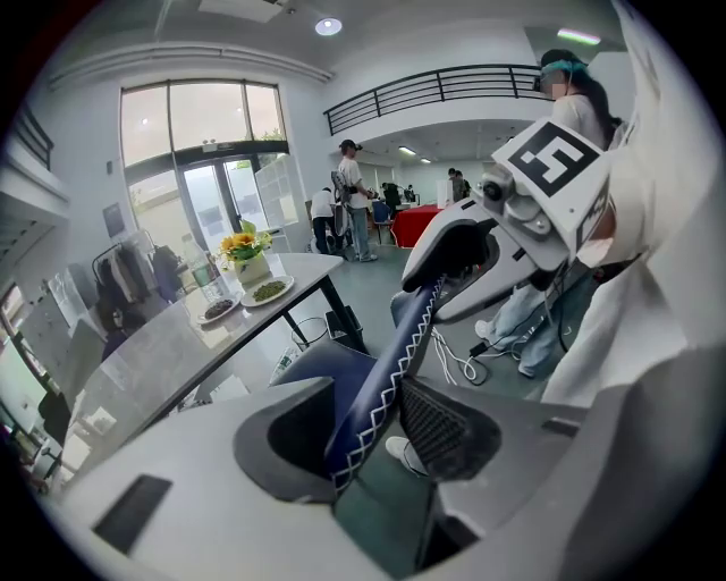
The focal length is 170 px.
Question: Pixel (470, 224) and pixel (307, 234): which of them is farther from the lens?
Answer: pixel (307, 234)

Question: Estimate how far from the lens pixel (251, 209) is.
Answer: 3.10 meters

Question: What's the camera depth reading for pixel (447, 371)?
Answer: 0.91 meters

